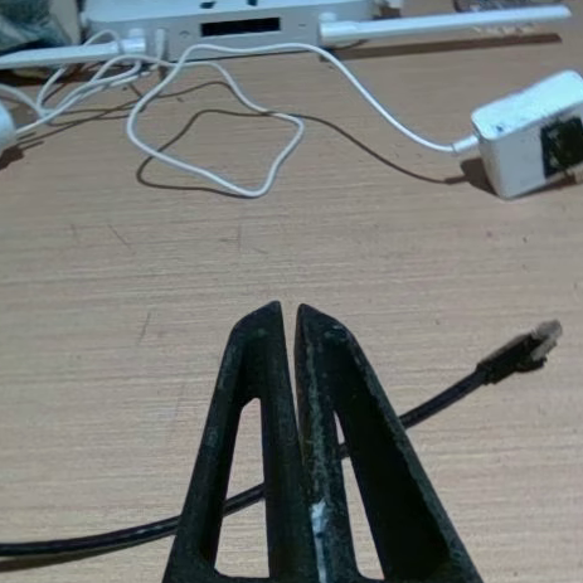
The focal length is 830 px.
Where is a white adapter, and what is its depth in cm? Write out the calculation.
Location: (539, 124)
Opposite edges: (514, 95), (551, 183)
Size in pixels = sqrt((551 - 514)^2 + (183 - 95)^2) = 95 px
Physical size: about 5.3 cm
Depth = focal length * physical size / size in pixels = 830 * 5.3 / 95 = 46.3 cm
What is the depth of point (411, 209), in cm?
46.1
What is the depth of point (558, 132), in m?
0.44
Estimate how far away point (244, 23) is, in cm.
58.8
